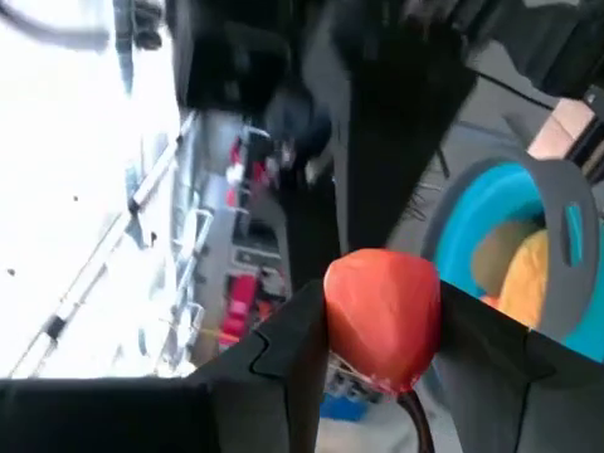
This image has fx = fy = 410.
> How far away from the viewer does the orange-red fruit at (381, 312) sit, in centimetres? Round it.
8
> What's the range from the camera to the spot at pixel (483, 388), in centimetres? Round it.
7
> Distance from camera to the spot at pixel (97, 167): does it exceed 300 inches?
No
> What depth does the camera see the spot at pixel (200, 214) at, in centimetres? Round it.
475
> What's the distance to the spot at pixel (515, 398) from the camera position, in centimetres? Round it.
6
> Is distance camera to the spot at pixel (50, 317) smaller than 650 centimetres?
Yes
